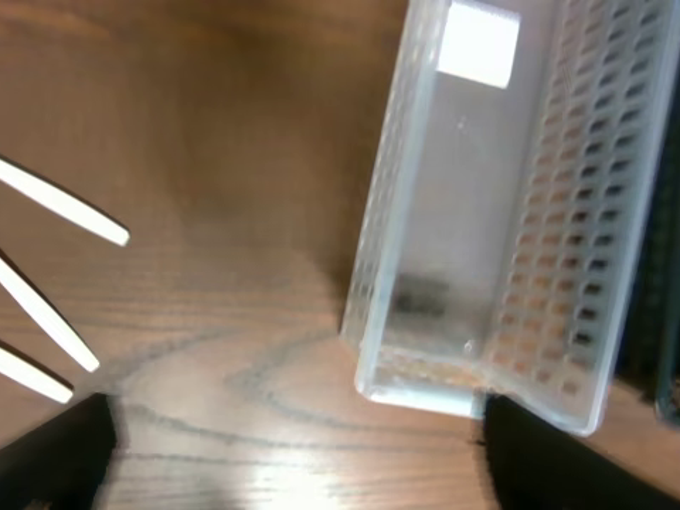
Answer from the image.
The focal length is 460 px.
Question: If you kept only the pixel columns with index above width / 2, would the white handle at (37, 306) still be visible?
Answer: no

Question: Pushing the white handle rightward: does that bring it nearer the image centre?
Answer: yes

